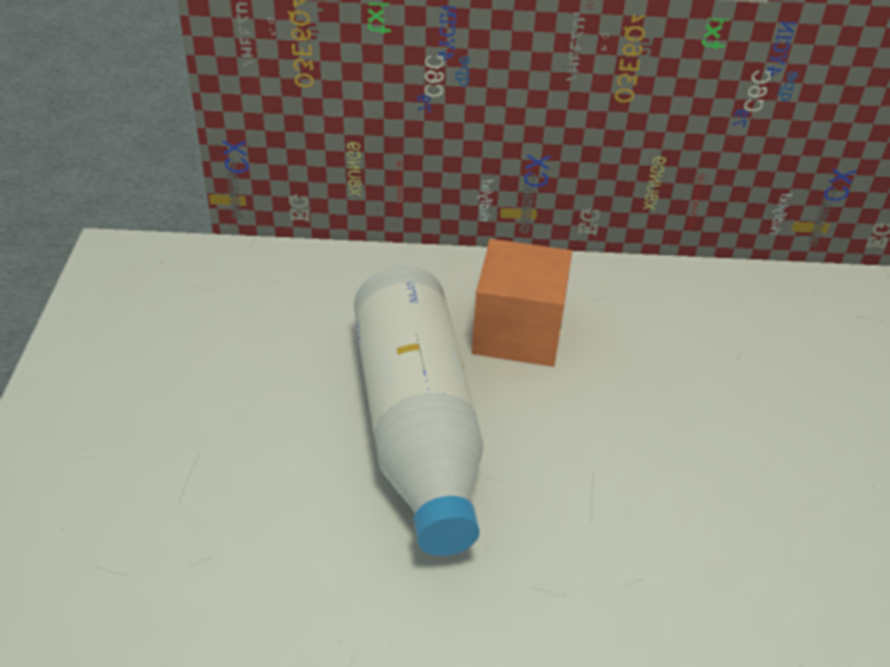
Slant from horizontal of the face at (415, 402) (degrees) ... 15
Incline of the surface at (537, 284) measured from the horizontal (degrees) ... 0
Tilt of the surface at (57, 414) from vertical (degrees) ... 90
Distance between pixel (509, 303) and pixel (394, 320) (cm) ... 7
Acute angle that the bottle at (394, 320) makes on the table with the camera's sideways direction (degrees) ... 80
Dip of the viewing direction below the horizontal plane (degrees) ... 43
